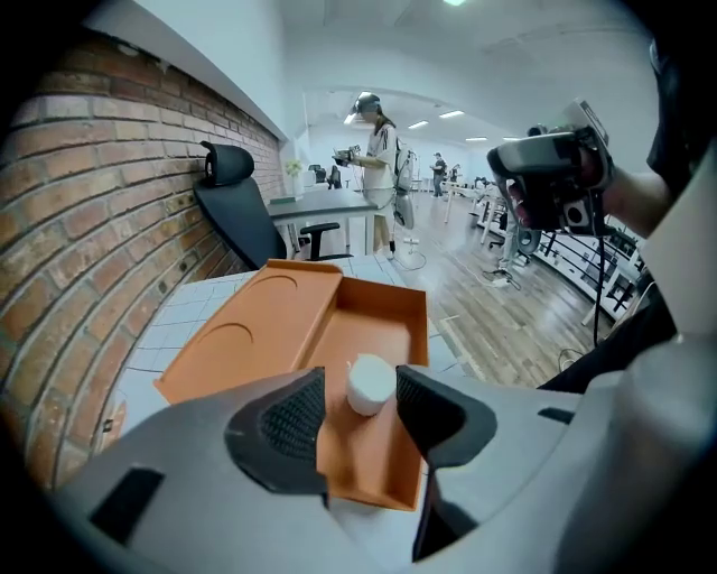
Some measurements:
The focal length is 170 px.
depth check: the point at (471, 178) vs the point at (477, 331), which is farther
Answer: The point at (471, 178).
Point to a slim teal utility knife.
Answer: I can't spot any slim teal utility knife.
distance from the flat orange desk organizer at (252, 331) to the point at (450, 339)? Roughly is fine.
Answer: ~49 in.
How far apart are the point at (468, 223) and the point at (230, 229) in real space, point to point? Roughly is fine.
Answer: ~161 in.
